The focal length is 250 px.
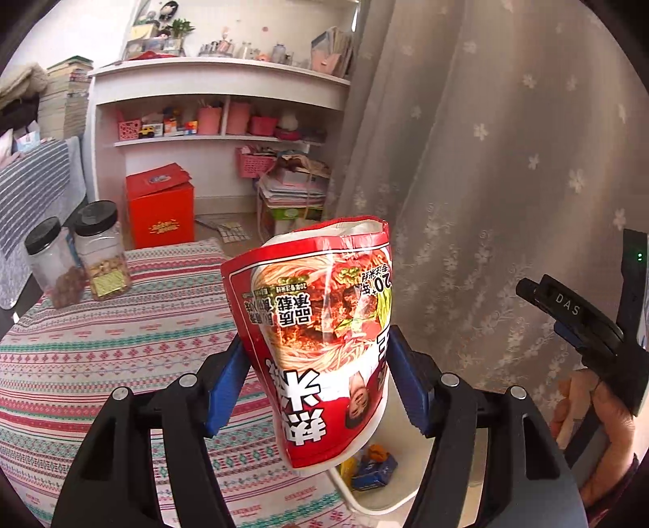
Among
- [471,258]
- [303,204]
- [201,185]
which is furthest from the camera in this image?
[201,185]

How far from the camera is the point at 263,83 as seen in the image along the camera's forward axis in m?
0.62

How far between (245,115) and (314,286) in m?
1.09

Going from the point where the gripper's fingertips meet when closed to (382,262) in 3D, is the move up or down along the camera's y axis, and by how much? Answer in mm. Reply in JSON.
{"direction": "up", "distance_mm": 37}

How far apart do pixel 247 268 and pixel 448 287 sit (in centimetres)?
59.1

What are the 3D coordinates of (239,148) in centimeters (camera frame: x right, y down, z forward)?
(-39.6, -59.3, 108.7)

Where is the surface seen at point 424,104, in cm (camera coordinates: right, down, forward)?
(27.3, -42.9, 50.6)

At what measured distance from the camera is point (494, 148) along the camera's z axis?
0.37 metres

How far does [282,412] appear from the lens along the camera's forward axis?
8.6cm

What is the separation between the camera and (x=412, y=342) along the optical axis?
0.67 meters

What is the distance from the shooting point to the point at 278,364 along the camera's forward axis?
0.271 ft

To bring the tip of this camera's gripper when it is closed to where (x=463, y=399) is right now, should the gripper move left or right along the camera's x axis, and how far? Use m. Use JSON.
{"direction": "right", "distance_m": 0.047}

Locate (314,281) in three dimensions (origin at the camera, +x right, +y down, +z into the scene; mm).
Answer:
(-2, 4, 83)

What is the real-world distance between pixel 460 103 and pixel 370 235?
0.50 meters

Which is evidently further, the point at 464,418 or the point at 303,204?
the point at 303,204

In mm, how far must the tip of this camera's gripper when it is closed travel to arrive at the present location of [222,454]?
248

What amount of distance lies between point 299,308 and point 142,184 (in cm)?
101.6

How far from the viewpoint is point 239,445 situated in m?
0.24

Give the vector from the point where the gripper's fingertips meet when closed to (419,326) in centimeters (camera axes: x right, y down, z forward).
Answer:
(27.9, 12.7, 51.7)

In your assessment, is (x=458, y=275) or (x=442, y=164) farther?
(x=458, y=275)

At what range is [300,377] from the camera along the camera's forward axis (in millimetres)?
83

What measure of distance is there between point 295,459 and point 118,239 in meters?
0.44

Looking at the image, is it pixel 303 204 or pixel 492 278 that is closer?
pixel 492 278

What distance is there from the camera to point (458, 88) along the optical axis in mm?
355

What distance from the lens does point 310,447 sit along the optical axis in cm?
8.7

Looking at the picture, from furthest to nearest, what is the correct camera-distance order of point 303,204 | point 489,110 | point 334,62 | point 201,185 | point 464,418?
point 201,185 > point 303,204 > point 334,62 > point 489,110 > point 464,418
